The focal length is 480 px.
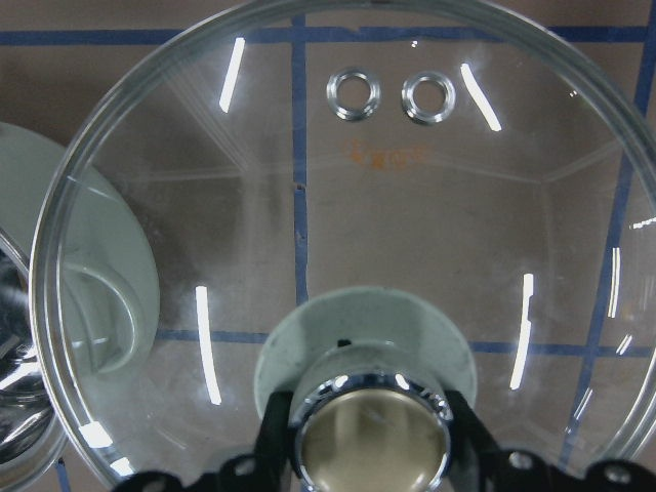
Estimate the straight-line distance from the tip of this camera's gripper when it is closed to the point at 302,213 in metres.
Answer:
0.227

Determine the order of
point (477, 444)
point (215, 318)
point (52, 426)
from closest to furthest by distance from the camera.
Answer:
point (477, 444) → point (52, 426) → point (215, 318)

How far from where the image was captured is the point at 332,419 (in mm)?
126

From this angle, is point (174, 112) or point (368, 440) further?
point (174, 112)

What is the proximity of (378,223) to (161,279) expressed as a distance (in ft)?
0.607

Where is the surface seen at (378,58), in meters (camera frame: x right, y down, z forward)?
(0.034, -0.130, 0.330)

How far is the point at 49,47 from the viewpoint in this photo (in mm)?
345

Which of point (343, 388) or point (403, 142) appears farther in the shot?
point (403, 142)

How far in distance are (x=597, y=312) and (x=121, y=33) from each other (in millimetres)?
415

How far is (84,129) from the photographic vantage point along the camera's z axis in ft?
0.534

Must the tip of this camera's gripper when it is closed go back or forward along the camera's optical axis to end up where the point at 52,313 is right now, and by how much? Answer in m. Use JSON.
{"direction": "forward", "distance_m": 0.021}

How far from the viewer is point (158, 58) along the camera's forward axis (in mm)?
159

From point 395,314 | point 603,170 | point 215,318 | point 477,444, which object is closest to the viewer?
point 477,444

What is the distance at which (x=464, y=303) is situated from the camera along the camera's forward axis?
1.255 ft

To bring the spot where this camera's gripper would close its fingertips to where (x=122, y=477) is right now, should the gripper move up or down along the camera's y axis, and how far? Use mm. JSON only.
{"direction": "down", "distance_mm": 38}

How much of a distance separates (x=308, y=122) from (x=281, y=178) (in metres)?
0.047

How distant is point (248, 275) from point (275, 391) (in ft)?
0.797

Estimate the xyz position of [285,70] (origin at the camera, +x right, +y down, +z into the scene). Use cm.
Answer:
(-3.2, -12.4, 33.7)

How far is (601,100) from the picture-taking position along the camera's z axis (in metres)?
0.164

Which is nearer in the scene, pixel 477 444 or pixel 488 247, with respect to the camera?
pixel 477 444

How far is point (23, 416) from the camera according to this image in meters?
0.363

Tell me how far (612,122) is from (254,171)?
0.250 metres

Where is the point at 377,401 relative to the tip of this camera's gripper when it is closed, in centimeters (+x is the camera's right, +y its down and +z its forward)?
(0.1, -1.7, -3.5)

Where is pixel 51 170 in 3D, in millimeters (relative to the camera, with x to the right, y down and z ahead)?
(-183, -50, 313)

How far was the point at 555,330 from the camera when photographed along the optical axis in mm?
384

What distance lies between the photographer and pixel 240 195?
36.8cm

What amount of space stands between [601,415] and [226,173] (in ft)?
1.220
